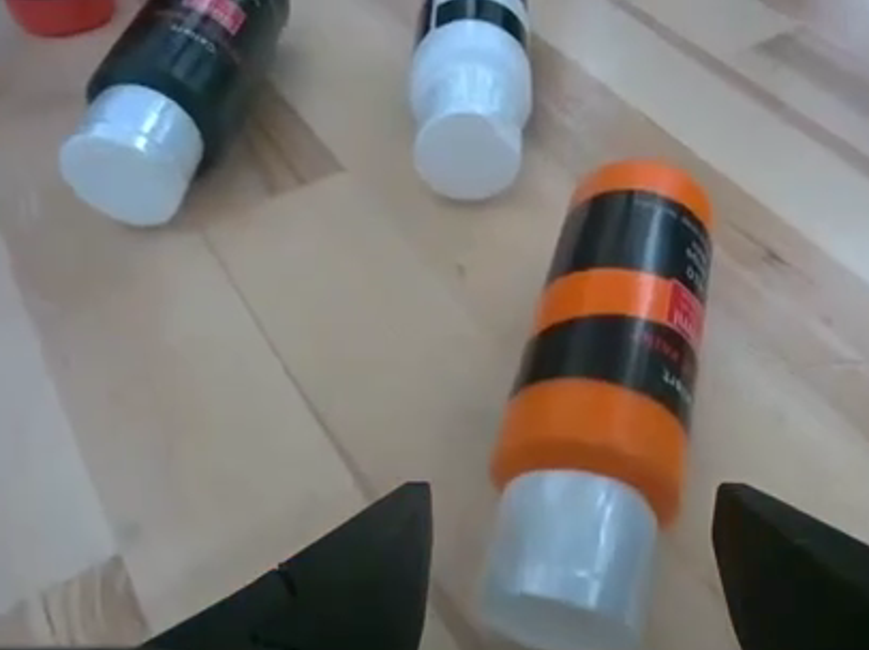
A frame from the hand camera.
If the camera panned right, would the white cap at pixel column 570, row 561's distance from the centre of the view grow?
no
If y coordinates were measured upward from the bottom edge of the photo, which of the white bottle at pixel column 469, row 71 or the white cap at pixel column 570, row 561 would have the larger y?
the white bottle
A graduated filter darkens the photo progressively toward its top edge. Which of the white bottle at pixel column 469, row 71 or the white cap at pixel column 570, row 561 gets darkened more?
the white bottle
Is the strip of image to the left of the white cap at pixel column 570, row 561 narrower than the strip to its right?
no
